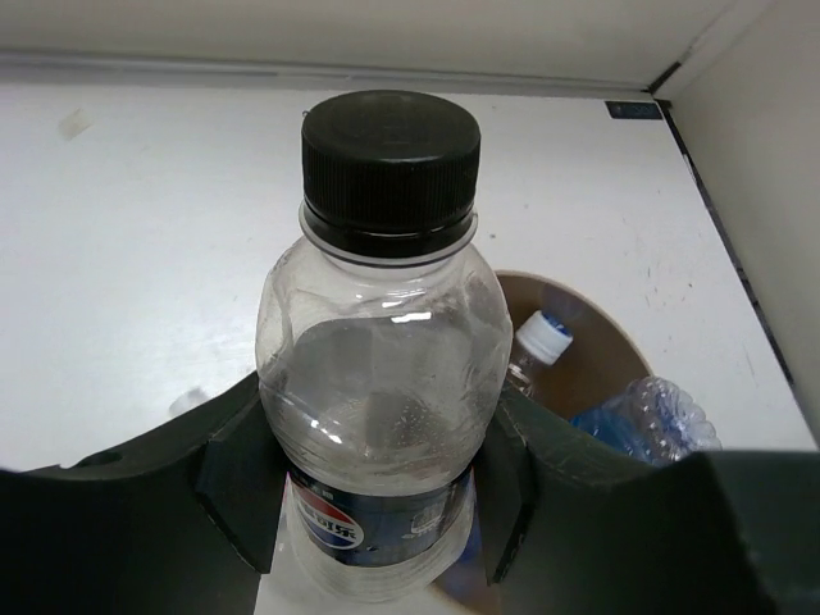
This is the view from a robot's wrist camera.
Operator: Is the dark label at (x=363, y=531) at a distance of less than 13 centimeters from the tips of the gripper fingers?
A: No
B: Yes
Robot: B
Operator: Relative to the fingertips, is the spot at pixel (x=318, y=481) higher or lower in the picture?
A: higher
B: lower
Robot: B
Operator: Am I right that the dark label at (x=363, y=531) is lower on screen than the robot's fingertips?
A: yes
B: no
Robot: A
